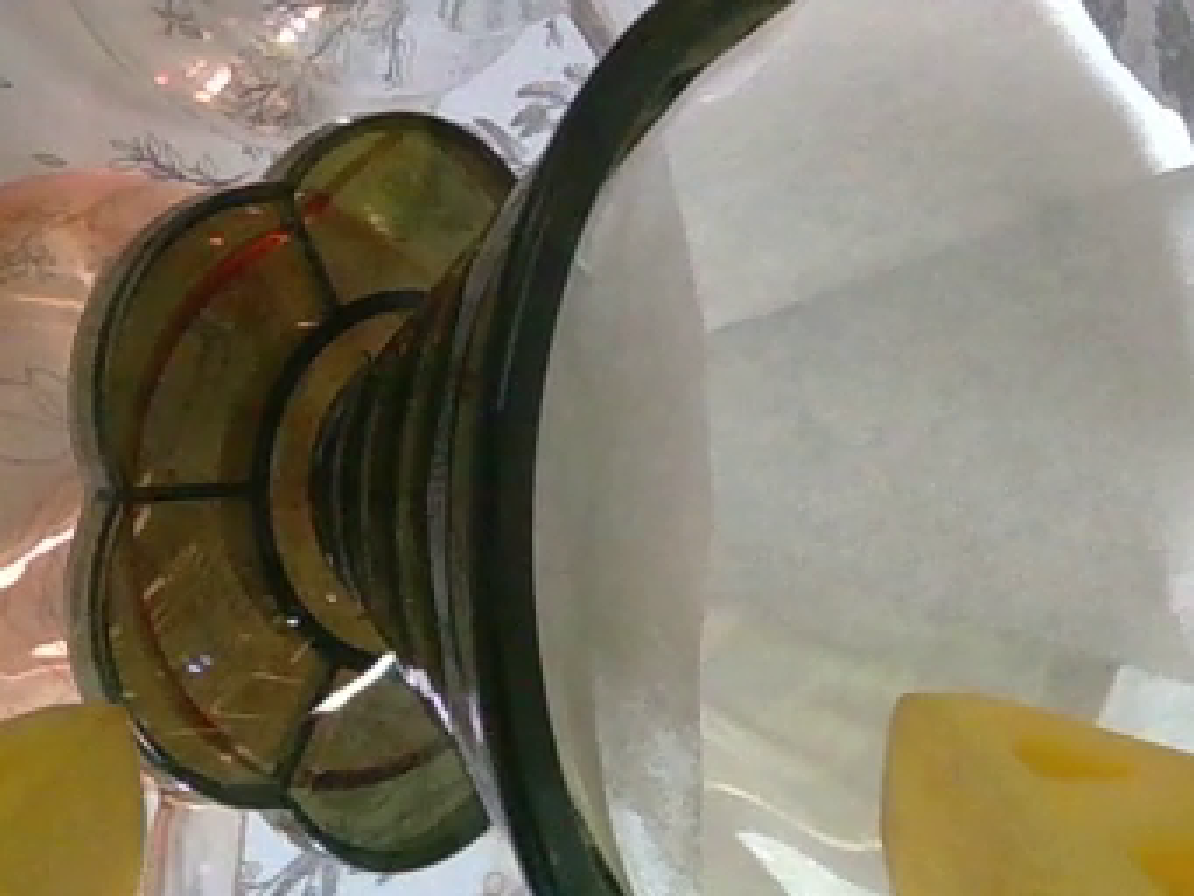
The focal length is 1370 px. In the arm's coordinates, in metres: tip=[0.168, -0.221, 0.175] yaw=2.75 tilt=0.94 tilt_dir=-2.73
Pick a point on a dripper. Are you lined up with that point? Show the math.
Dripper: at (306, 474)
Spot straight below the gripper: (514, 760)
Error right in the picture: about 0.031 m (as if seen from straight overhead; perspective puts the point's pixel left of the landing spot)
Error up in the picture: about 0.022 m
Picture right, in the arm's axes = (cos(yaw), sin(yaw)) = (cos(2.75), sin(2.75)) = (-0.924, 0.382)
Picture up, in the arm's axes = (-sin(yaw), cos(yaw)) = (-0.382, -0.924)
Move = error right * picture right + error up * picture up = 0.031 * (-0.924, 0.382) + 0.022 * (-0.382, -0.924) = (-0.037, -0.008) m
New position = tip + move = (0.168, -0.221) + (-0.037, -0.008) = (0.131, -0.229) m
Distance to move = sqrt((-0.037)^2 + (-0.008)^2) = 0.038 m
Lined up (within 0.02 m)? 0.038 >= 0.02, so no
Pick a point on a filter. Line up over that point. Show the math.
Filter: at (933, 435)
Spot straight below the gripper: (514, 760)
Error right in the picture: about 0.051 m
Error up in the picture: about 0.023 m
Picture right, in the arm's axes = (cos(yaw), sin(yaw)) = (cos(2.75), sin(2.75)) = (-0.924, 0.382)
Picture up, in the arm's axes = (-sin(yaw), cos(yaw)) = (-0.382, -0.924)
Move = error right * picture right + error up * picture up = 0.051 * (-0.924, 0.382) + 0.023 * (-0.382, -0.924) = (-0.056, -0.002) m
New position = tip + move = (0.168, -0.221) + (-0.056, -0.002) = (0.112, -0.223) m
Distance to move = sqrt((-0.056)^2 + (-0.002)^2) = 0.056 m
Lined up already (within 0.02 m)? 0.056 >= 0.02, so no
